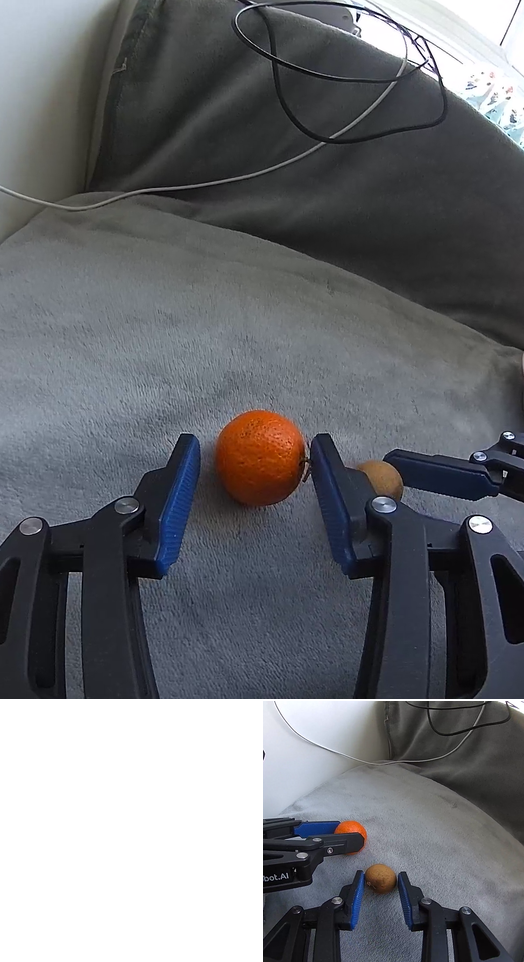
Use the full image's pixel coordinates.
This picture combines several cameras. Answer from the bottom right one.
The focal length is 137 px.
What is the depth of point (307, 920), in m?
0.061
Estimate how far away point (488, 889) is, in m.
0.104
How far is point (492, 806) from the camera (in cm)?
16.9
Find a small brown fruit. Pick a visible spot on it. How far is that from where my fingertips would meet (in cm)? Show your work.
Where the fingertips would meet: at (380, 878), depth ≈ 12.9 cm
Small brown fruit: at (381, 882), depth ≈ 11.2 cm
Forward = object depth − fingertip depth = 11.2 − 12.9 = -1.7 cm
Right of the fingertips ≈ 0.0 cm
Down from the fingertips ≈ -0.2 cm
Total distance = √(forward² + right² + down²) = √((-1.7)² + 0.0² + (-0.2)²) = 1.7 cm
